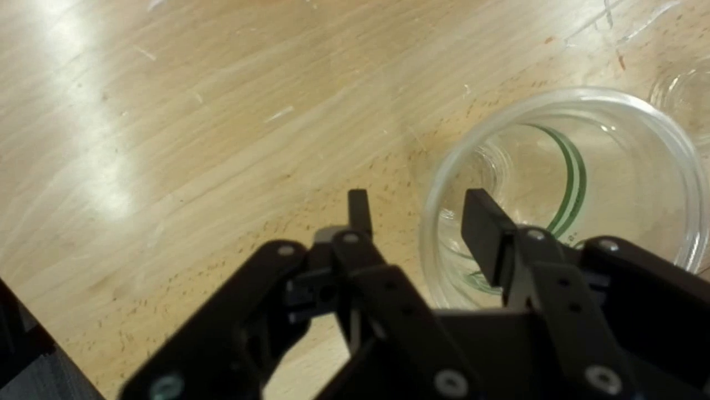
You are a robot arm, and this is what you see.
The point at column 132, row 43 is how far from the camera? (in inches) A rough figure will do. 8 in
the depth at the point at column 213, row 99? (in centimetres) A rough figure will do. 22 cm
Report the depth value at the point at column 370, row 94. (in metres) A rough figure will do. 0.23 m
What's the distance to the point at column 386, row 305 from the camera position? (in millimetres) 90 mm
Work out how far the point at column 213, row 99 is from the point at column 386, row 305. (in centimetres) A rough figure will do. 18 cm
